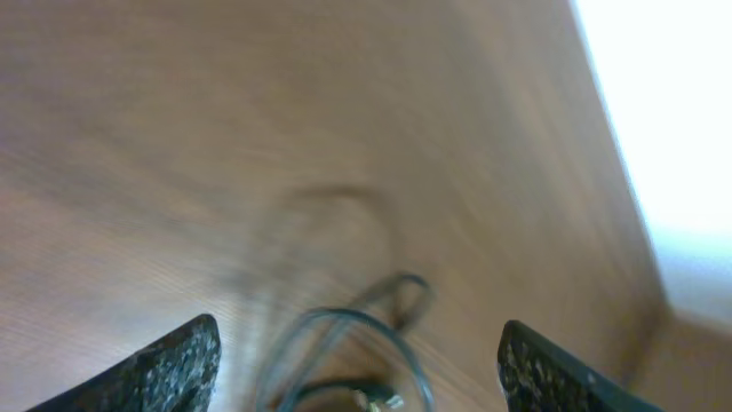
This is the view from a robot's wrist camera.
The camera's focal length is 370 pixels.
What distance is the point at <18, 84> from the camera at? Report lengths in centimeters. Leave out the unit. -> 16.3
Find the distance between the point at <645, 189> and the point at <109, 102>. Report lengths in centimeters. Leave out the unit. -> 69.1
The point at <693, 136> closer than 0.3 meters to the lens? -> No
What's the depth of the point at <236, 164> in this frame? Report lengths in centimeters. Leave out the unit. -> 22.5
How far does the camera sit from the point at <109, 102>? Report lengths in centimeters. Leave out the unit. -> 18.3
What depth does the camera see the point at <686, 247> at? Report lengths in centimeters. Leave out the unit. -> 64.5
